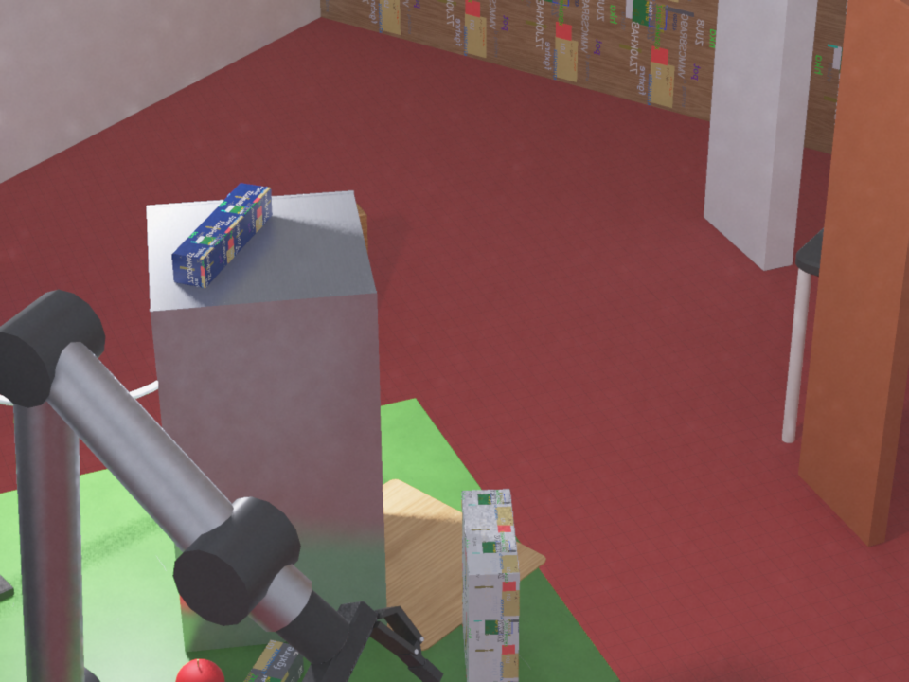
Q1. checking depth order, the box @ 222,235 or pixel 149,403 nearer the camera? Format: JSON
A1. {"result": "box @ 222,235"}

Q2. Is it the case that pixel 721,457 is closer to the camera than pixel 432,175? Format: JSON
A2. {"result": true}

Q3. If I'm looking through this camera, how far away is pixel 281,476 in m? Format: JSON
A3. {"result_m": 2.36}

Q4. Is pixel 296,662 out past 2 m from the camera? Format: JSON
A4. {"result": true}

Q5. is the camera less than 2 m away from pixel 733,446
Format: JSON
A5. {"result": false}

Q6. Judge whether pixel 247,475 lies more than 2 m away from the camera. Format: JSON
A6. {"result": true}

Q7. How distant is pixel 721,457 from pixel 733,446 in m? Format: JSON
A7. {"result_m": 0.05}

